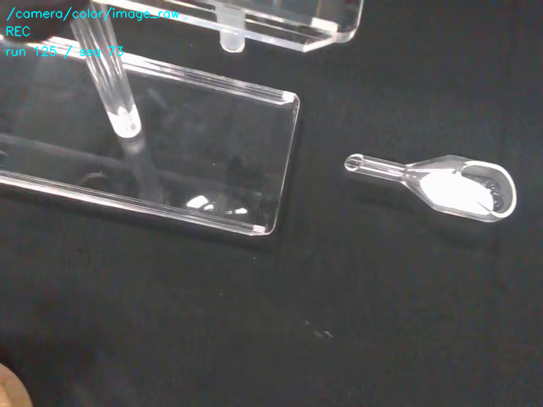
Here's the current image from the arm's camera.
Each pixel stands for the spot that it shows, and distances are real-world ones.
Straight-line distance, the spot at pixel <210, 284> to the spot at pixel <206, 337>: 2.9 cm.
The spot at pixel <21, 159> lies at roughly 30.4 cm from the camera.
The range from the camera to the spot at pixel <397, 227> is 32.0 cm.
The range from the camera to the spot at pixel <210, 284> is 29.7 cm.
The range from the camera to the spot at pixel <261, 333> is 29.2 cm.
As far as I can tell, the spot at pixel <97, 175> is 30.6 cm from the camera.
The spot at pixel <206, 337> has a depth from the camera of 28.8 cm.
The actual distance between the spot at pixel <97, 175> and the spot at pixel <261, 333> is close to 13.3 cm.
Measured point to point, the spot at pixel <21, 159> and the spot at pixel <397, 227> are 22.7 cm apart.
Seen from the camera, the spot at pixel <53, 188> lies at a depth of 30.2 cm.
